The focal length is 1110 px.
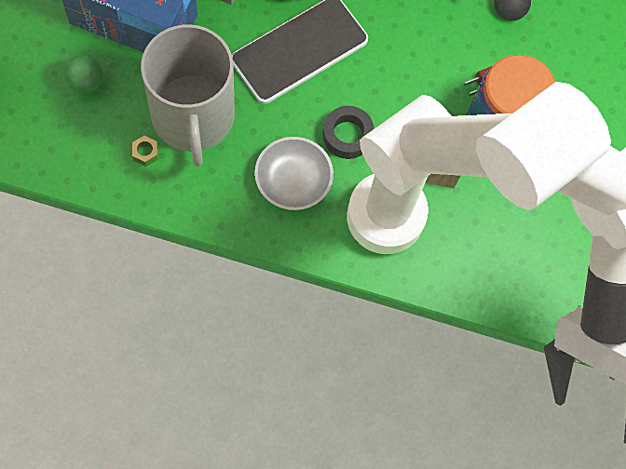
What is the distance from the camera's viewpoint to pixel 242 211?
113.8cm

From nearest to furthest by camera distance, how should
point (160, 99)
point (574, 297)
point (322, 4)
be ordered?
point (160, 99) → point (574, 297) → point (322, 4)

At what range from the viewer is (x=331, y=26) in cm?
120.0

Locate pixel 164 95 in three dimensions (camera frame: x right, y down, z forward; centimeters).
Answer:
(-15.7, -14.8, 116.9)

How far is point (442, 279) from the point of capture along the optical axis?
3.696 ft

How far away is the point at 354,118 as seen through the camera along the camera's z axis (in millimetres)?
1163

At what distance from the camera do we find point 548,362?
0.992 metres

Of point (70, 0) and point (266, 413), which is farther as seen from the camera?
point (266, 413)

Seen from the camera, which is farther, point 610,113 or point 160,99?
point 610,113

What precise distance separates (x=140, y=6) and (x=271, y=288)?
0.979 m

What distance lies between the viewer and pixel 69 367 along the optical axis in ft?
6.459

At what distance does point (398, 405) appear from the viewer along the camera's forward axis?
1980mm

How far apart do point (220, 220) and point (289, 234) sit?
0.238 feet

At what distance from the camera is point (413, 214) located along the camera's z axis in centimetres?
110.9

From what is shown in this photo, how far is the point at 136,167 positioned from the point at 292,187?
16.3 cm

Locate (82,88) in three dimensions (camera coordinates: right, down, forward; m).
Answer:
(-0.239, -0.151, 1.143)

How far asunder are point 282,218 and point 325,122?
0.111 m
